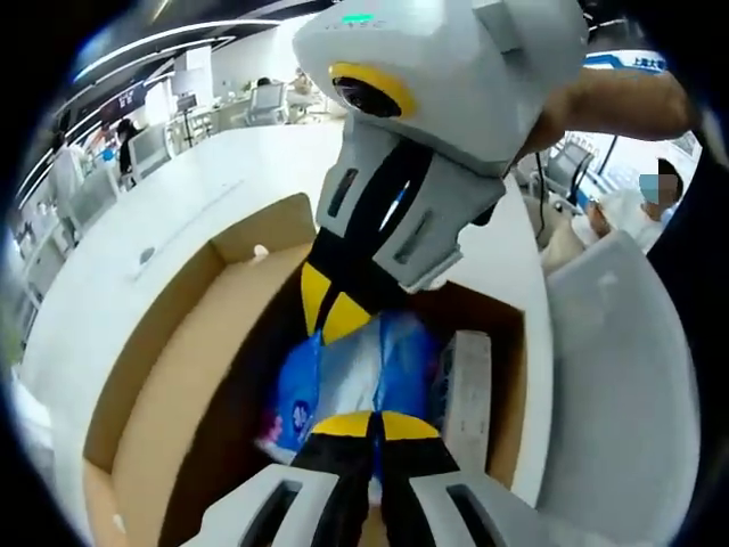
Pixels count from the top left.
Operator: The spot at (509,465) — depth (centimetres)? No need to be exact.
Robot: About 9 cm
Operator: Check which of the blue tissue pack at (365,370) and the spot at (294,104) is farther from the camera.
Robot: The spot at (294,104)
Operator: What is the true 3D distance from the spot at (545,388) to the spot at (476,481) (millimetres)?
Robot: About 218 mm
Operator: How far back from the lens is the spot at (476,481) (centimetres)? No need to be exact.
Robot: About 5 cm
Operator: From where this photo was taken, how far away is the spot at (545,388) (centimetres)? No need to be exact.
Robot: About 20 cm
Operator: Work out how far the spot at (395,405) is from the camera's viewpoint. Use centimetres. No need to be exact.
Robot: About 12 cm
